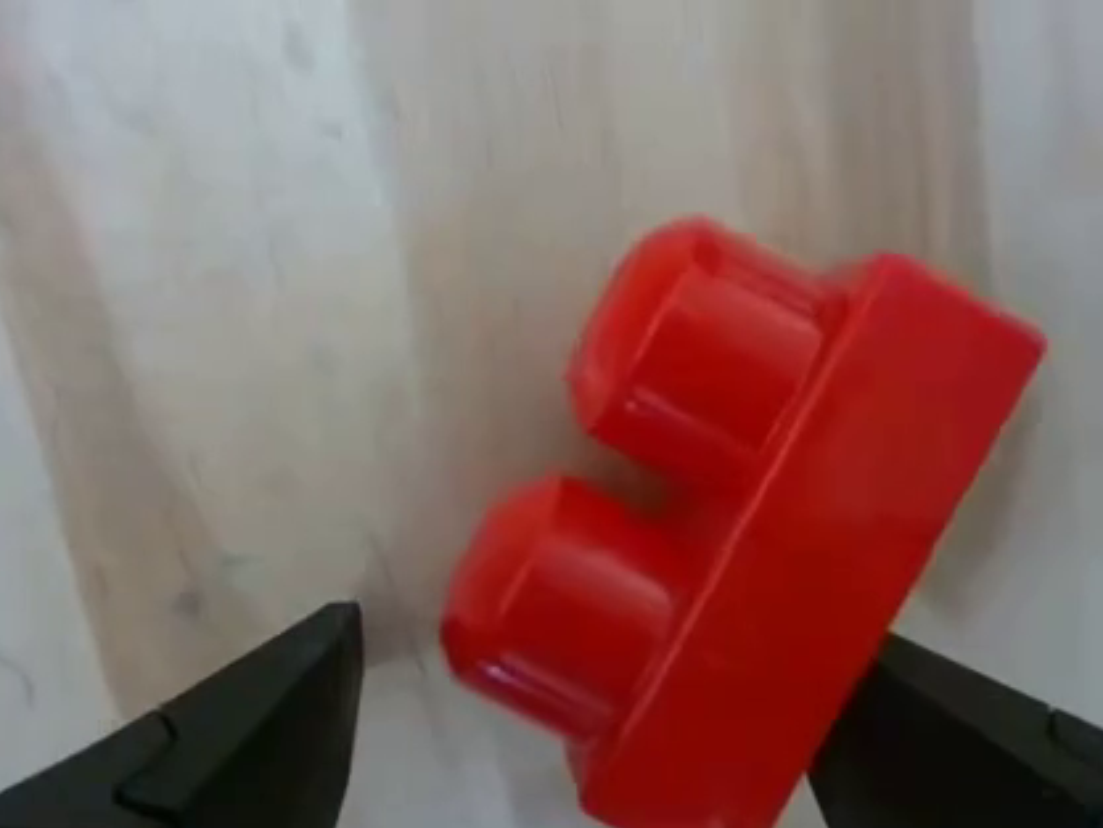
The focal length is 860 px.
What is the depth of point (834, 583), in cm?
7.9
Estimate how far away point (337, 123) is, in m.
0.10
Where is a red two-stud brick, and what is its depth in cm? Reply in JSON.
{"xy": [757, 554], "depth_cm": 7.9}
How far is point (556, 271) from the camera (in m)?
0.11
